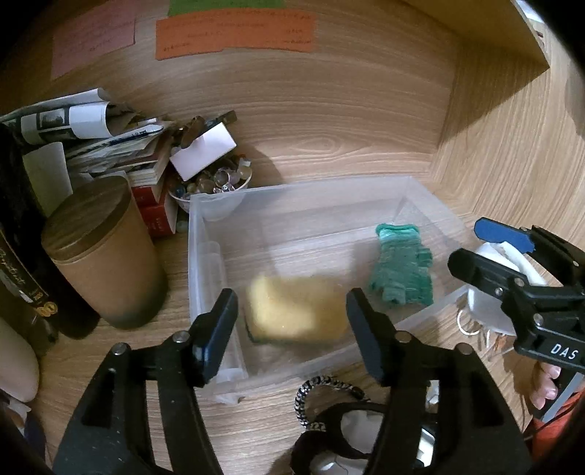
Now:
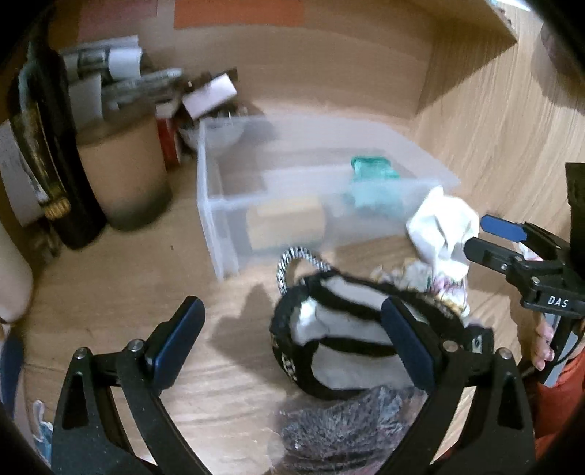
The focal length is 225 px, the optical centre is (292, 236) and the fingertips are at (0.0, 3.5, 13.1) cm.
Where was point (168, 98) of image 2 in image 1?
[151, 161]
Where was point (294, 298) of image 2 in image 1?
[315, 445]
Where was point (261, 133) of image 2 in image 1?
[267, 198]
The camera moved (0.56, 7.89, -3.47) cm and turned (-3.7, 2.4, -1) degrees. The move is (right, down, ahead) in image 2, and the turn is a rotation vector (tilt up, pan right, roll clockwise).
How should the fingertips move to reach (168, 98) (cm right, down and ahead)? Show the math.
Match in image 1: (151, 161)
Lens distortion: too large to triangulate
Estimated depth ≈ 19.9 cm
Right of the camera ≈ -14.7 cm
Down from the camera ≈ -16.4 cm
From the fingertips = (right, down, depth) − fingertips = (-14.7, -16.4, 19.9) − (0.0, 3.5, 13.1) = (-14.7, -19.9, 6.8) cm
Would closing now pinch that exact spot? no
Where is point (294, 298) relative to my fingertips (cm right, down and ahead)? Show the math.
Match in image 1: (315, 445)
Lens distortion: too large to triangulate
Estimated depth ≈ 12.8 cm
Right of the camera = (x − centre x) × depth ÷ focal length = (294 − 292) × 12.8 ÷ 225 = 0.1 cm
Down from the camera = (y − centre y) × depth ÷ focal length = (298 − 236) × 12.8 ÷ 225 = 3.5 cm
From the fingertips = (right, down, depth) − fingertips = (0.1, 3.5, 12.8) − (0.0, 3.5, 13.1) = (0.1, 0.0, -0.3) cm
Would closing now pinch that exact spot? yes
